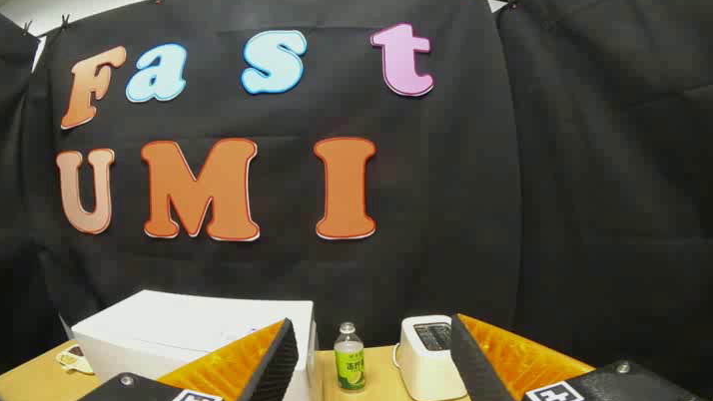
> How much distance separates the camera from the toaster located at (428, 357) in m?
0.512
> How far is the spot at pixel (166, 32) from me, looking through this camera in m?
0.789
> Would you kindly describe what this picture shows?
Two gripper fingers with orange parts reach towards a table holding a large white box, a small bottle with a green label and a white appliance, in front of a black cloth with letters reading "Fast UMI".
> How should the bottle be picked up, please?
Please grip it gently around the middle of its body and keep it upright as you lift it.
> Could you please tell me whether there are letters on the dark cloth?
Yes, there are colourful letters on the dark cloth.
